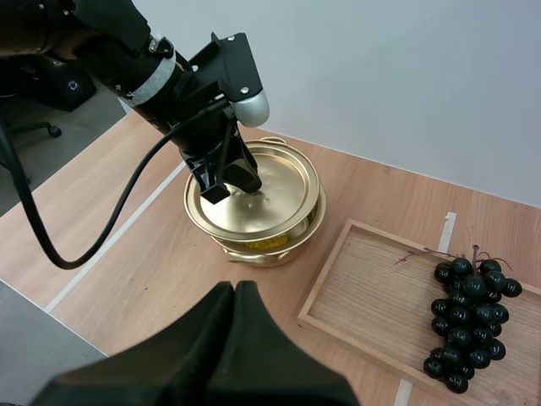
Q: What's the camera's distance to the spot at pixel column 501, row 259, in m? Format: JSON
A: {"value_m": 0.424}
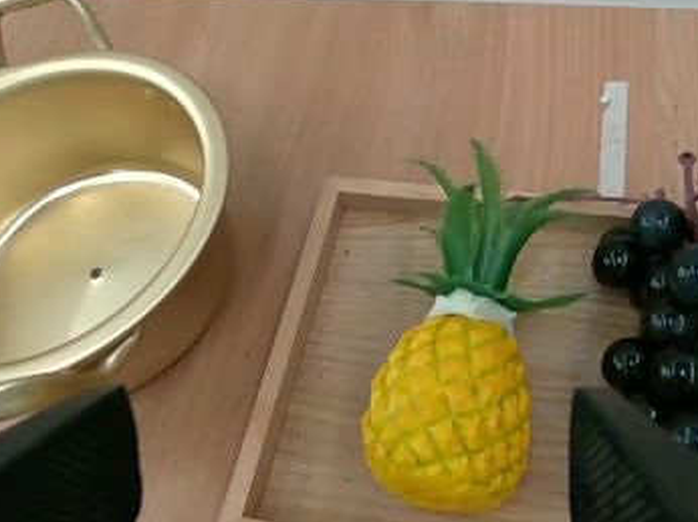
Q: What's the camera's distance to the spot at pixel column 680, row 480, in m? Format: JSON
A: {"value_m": 0.082}
